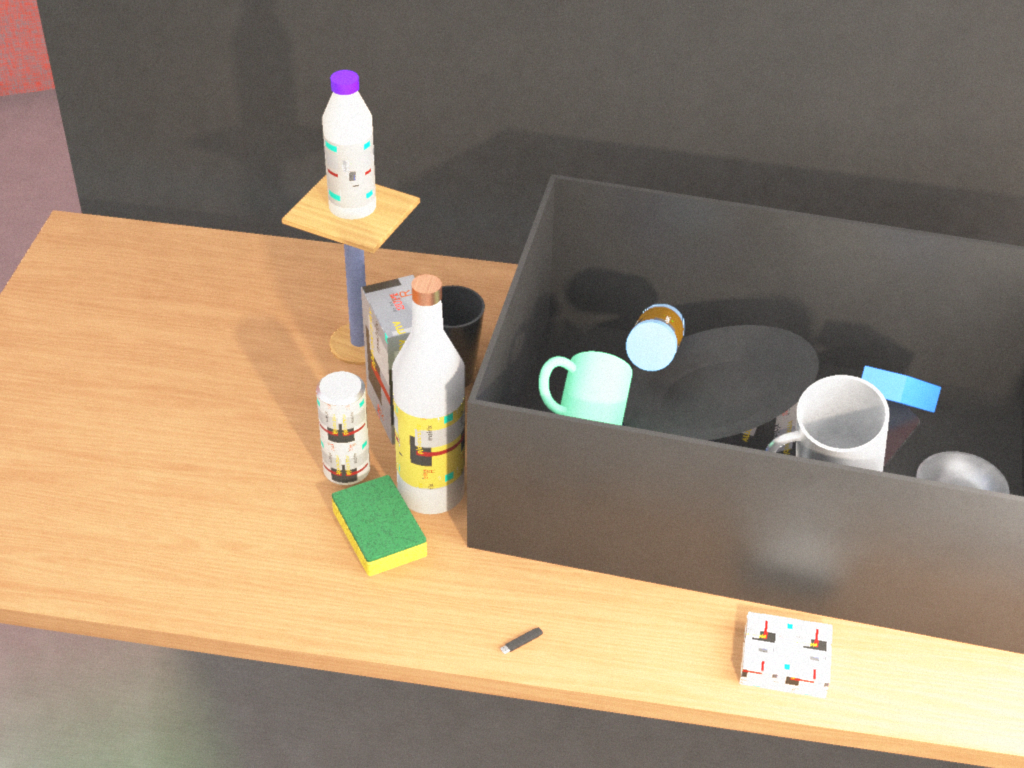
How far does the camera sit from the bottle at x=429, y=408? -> Somewhere near 160 centimeters.
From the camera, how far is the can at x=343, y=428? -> About 168 centimeters from the camera.
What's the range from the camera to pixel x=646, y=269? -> 187 centimeters from the camera.
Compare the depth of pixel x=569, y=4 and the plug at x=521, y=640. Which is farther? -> Probably pixel x=569, y=4.
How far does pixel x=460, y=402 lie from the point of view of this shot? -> Estimated at 162 centimeters.
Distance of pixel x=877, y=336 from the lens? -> 186 centimeters.
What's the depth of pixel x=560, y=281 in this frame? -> Roughly 191 centimeters from the viewpoint.
